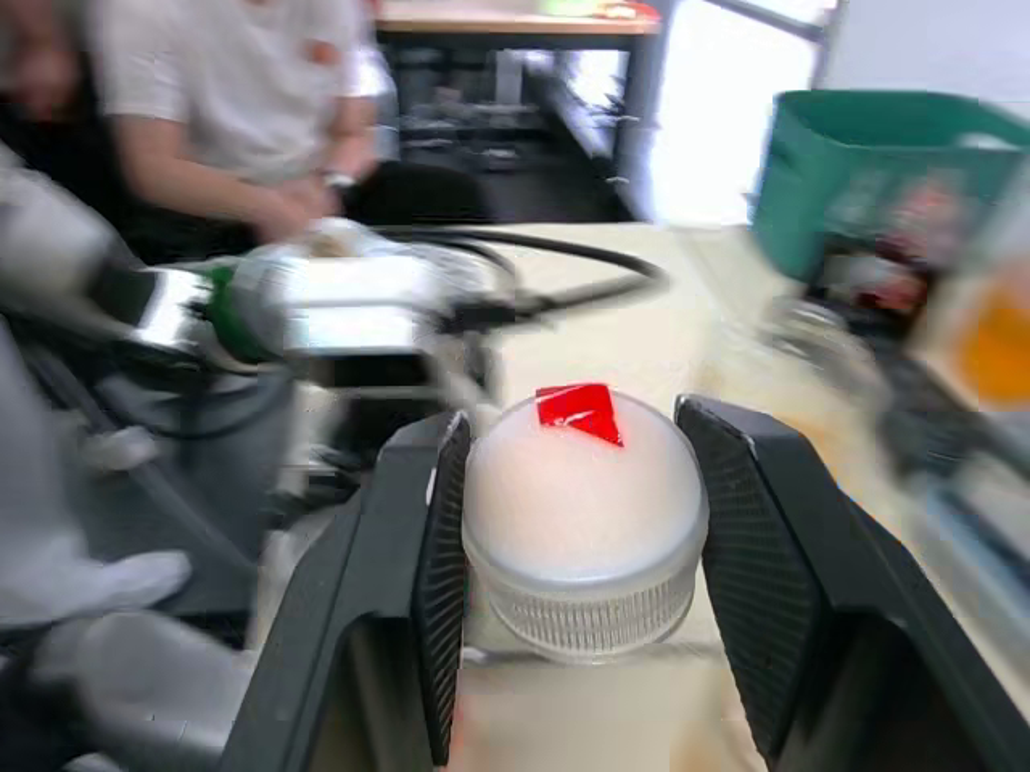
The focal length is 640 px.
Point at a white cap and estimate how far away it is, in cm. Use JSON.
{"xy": [583, 515], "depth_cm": 8.2}
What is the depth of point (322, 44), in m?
1.078
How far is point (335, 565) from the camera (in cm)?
6.4
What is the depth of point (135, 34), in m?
0.921
